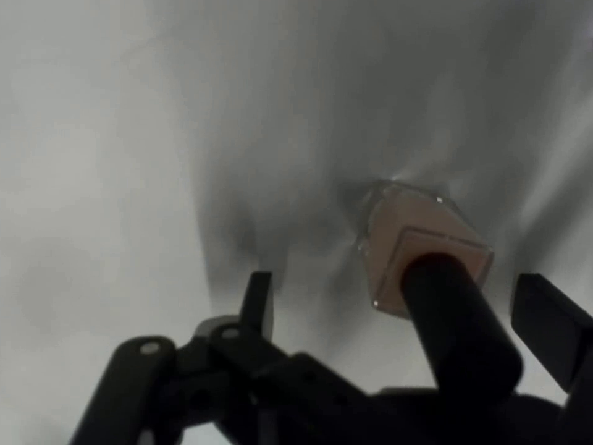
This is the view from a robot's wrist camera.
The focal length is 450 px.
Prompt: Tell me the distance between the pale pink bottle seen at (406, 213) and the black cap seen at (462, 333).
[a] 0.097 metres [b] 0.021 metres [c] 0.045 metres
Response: c

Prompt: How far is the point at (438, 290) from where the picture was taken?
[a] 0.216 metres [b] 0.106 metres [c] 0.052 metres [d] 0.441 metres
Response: b

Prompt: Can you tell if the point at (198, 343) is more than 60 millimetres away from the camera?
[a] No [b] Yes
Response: b

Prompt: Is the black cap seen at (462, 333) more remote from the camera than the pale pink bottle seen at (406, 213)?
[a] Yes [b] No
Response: b

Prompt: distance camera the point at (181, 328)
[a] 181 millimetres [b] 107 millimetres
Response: a

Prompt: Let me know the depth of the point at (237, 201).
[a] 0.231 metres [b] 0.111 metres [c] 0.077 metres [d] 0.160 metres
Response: d

